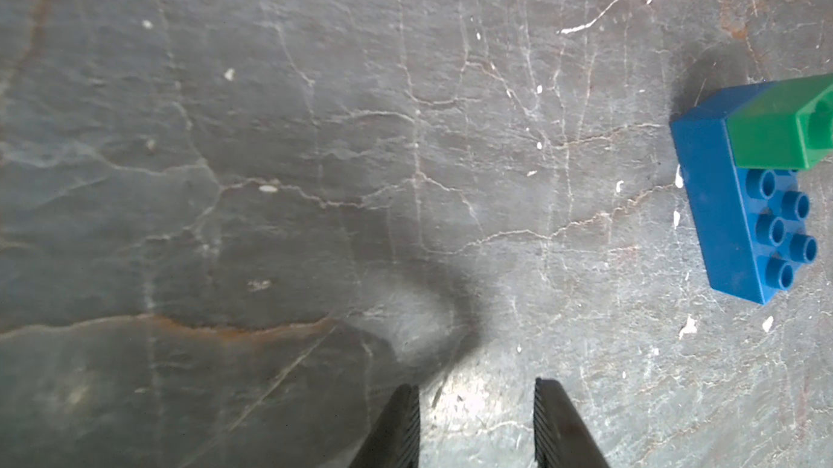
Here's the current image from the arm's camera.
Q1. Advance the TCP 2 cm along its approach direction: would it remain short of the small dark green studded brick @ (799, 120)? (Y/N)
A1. Y

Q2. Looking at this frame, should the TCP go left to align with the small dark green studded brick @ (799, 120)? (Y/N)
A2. N

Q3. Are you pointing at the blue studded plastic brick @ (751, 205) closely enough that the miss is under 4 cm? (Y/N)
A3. N

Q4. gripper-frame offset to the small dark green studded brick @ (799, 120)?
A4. Go 8.5 cm right, 5.4 cm up and 3.9 cm forward.

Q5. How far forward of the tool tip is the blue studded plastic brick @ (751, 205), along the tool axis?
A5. 5.1 cm from the fingertips.

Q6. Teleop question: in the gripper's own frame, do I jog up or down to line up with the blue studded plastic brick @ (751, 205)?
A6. In the gripper's frame, the vertical direction toward the blue studded plastic brick @ (751, 205) is up.

